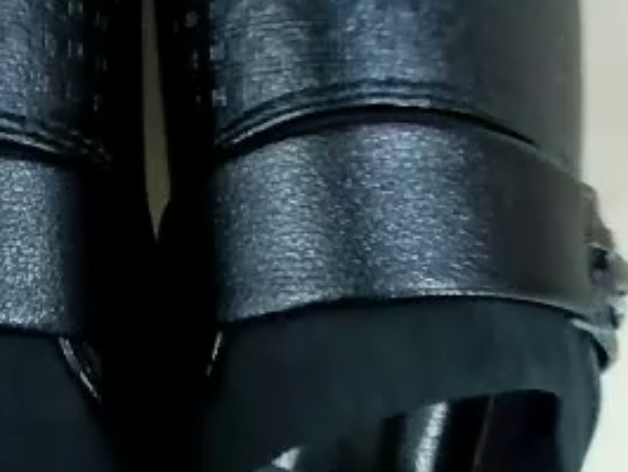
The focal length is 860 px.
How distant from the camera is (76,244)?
4.39 inches

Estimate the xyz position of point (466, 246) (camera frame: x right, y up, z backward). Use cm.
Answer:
(2.0, -0.2, -11.3)

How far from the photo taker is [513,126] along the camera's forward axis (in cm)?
12.4

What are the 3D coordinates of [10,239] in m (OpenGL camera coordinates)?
(-0.039, -0.001, -0.105)

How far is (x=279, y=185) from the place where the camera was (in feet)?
0.380

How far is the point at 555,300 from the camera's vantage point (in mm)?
118

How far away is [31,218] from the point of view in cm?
10.8

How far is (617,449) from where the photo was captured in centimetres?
29.1

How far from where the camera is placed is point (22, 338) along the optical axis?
0.103m

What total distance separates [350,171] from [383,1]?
0.083 feet

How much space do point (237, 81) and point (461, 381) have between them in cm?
5.2

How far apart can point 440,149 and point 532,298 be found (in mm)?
24

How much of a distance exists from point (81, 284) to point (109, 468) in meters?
0.025

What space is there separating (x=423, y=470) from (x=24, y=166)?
0.237 ft

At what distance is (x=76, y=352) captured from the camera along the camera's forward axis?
107mm

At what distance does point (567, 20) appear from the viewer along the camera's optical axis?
0.450ft

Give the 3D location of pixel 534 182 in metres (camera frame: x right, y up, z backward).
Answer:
(0.032, 0.007, -0.121)
